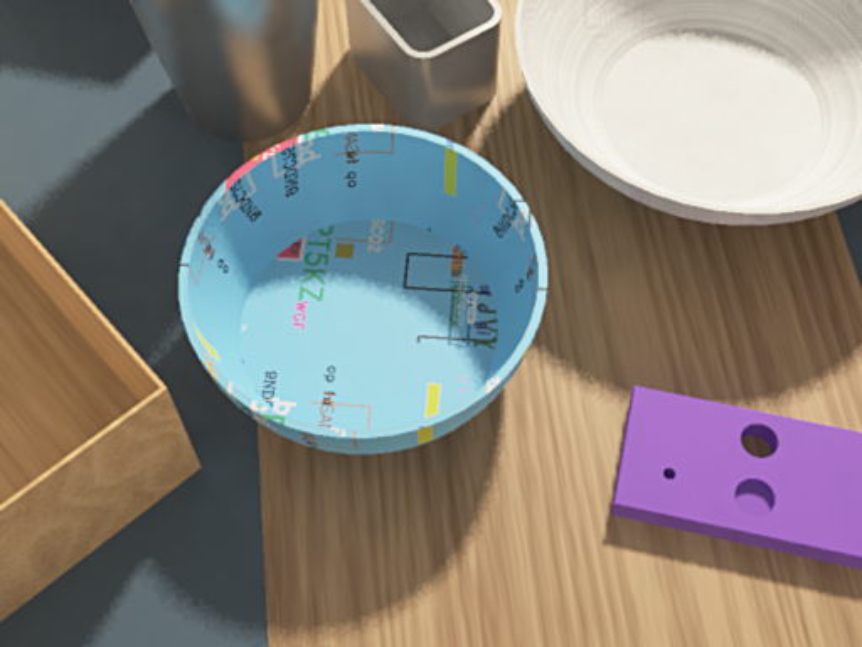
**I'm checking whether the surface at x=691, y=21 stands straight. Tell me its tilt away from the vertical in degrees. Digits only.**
54

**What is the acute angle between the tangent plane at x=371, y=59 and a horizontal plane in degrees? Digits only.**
90

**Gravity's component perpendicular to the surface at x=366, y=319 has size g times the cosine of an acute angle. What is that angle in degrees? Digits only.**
0

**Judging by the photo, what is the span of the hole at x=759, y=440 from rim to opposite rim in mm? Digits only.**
15

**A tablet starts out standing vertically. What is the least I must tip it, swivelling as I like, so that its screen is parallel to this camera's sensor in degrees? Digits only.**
60

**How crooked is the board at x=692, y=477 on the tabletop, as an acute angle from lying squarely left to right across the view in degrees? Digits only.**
13

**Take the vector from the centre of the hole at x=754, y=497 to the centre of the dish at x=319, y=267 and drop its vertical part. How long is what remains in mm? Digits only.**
176

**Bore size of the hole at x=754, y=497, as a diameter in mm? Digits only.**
16

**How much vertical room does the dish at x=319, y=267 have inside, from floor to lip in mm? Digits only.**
46

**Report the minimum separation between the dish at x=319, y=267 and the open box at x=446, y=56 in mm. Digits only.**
39

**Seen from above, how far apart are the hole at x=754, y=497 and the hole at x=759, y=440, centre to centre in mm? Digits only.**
25

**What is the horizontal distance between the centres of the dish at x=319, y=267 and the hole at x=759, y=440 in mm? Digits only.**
170

